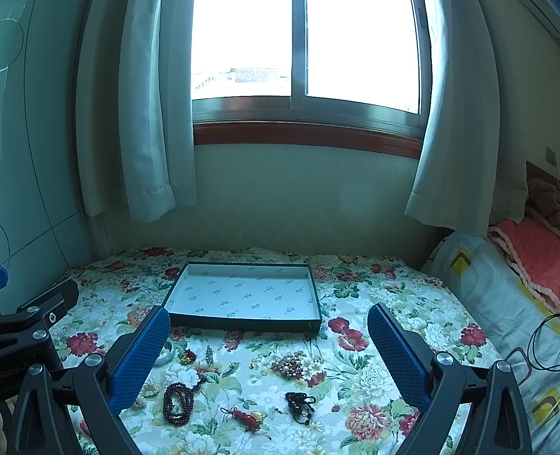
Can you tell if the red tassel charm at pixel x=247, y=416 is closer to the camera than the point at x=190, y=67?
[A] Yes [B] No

A

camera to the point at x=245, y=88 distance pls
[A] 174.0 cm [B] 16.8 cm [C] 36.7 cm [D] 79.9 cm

D

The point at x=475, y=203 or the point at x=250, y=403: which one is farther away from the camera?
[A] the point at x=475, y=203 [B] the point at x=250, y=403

A

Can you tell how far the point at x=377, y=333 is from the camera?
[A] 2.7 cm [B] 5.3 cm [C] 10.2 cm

C

